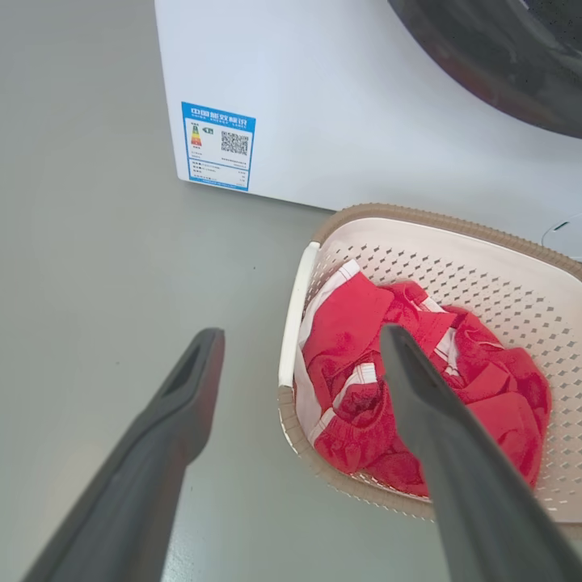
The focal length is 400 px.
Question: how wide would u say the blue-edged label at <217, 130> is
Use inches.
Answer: 2.5 inches.

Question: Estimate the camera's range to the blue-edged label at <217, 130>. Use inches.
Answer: 14.3 inches.

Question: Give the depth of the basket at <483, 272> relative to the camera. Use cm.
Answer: 38.3 centimeters.

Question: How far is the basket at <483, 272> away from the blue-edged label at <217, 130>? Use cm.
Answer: 28.4 centimeters.

